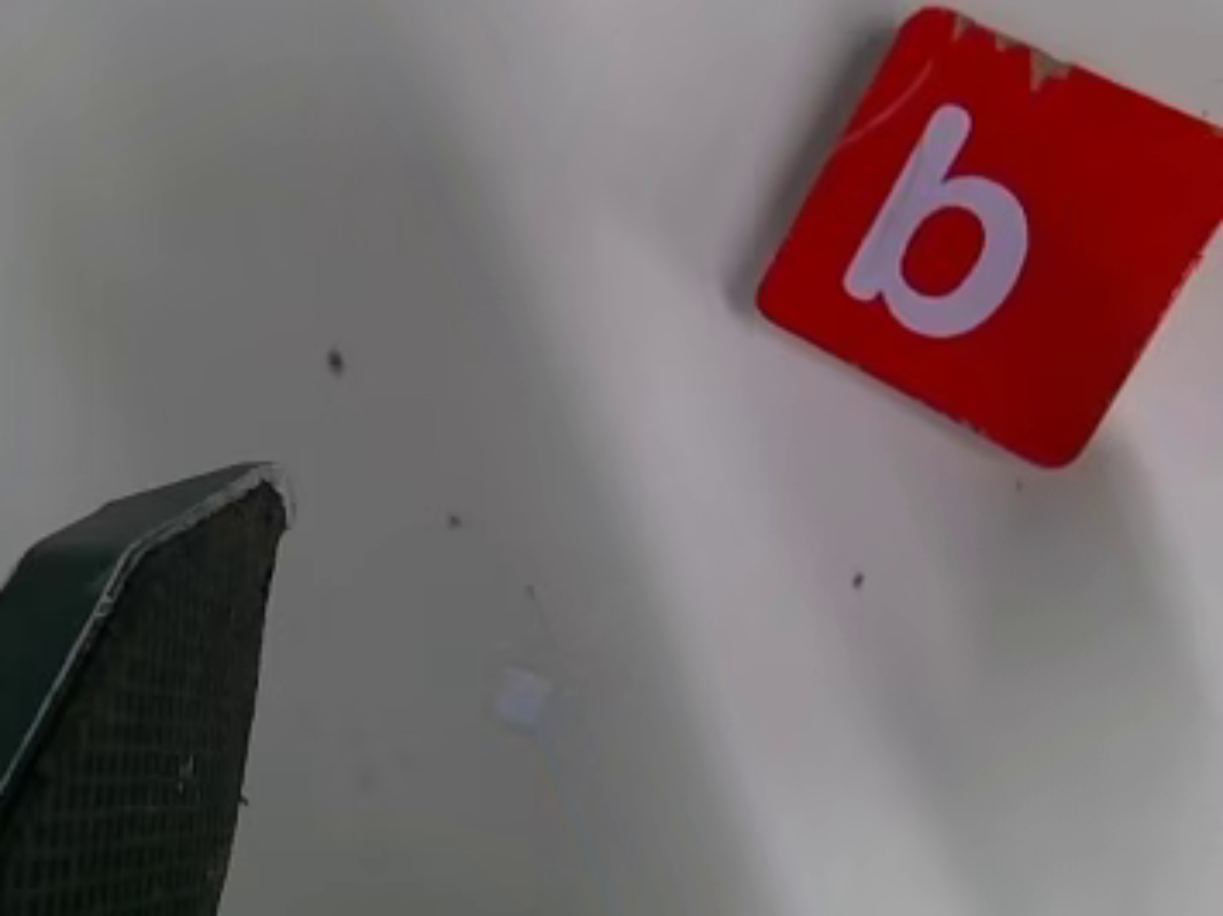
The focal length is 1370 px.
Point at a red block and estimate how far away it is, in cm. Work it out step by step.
Pixel: (1004, 222)
Endpoints: (843, 141), (1163, 316)
Apparent span = sqrt((1163 - 843)^2 + (316 - 141)^2) = 365 px
Real span ≈ 3.2 cm
Depth = focal length * real span / apparent span = 1370 * 3.2 / 365 = 12.0 cm
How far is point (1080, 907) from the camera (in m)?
0.12
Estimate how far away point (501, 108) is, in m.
0.14
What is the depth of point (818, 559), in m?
0.13
